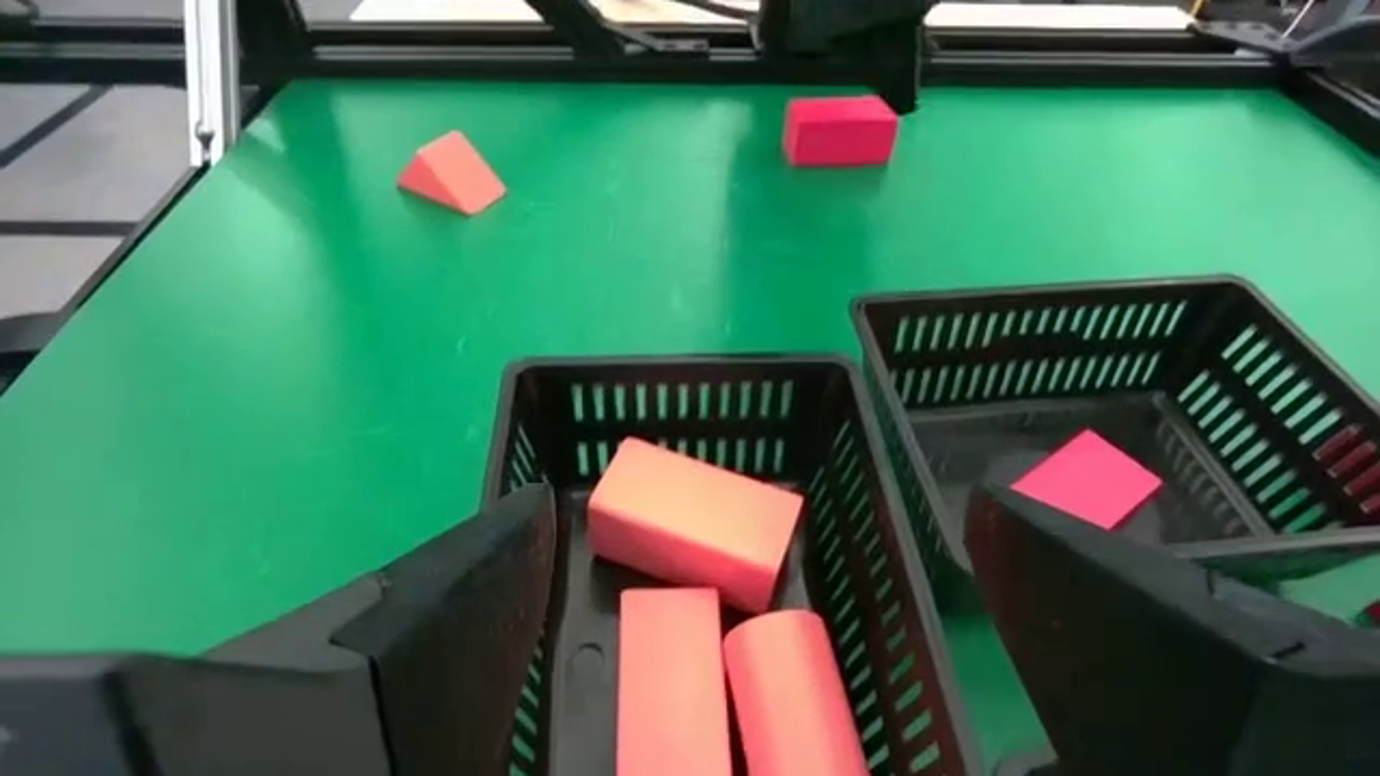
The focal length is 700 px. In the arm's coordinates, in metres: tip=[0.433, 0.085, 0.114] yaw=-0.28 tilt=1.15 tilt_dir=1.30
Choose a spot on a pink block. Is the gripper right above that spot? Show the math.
Pink block: pixel (1085, 481)
Going straight down, the gripper lands at: (750, 724)
Gap right in the image ~ 0.117 m
Gap up in the image ~ 0.081 m
Image right, in the arm's axes = (cos(yaw), sin(yaw)) = (cos(-0.28), sin(-0.28)) = (0.961, -0.276)
Image up, in the arm's axes = (-sin(yaw), cos(yaw)) = (0.276, 0.961)
Move = gap right * image right + gap up * image up = 0.117 * (0.961, -0.276) + 0.081 * (0.276, 0.961) = (0.135, 0.046) m
Target = tip + move = (0.433, 0.085) + (0.135, 0.046) = (0.568, 0.131) m
Length of the move = sqrt(0.135**2 + 0.046**2) = 0.143 m
Lined up (within 0.02 m)? 0.143 >= 0.02, so no
